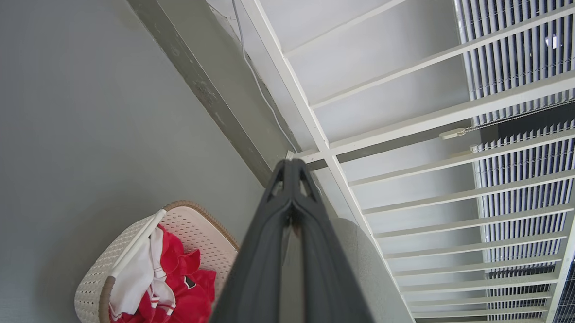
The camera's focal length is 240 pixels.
Query: Is the spot at pixel (x=469, y=124) farther from the camera than the spot at pixel (x=146, y=278), or is it the other way around?
A) the spot at pixel (x=469, y=124)
B) the spot at pixel (x=146, y=278)
Result: A
Query: I need to know which of the spot at pixel (x=514, y=280) and the spot at pixel (x=219, y=190) is farther from the camera.
A) the spot at pixel (x=514, y=280)
B) the spot at pixel (x=219, y=190)
Result: A
Query: Calculate the distance from the spot at pixel (x=469, y=124) to the spot at pixel (x=146, y=278).
A) 48 cm
B) 105 cm
Result: B
Query: Is the spot at pixel (x=60, y=295) further back in the scene than the spot at pixel (x=494, y=234)?
A) No
B) Yes
Result: A
Query: the depth at the spot at pixel (x=336, y=121)?
A) 68 cm
B) 110 cm
Result: B
Query: need distance the spot at pixel (x=514, y=280) to the spot at pixel (x=336, y=121)
A) 255 cm
B) 172 cm
C) 116 cm
Result: C
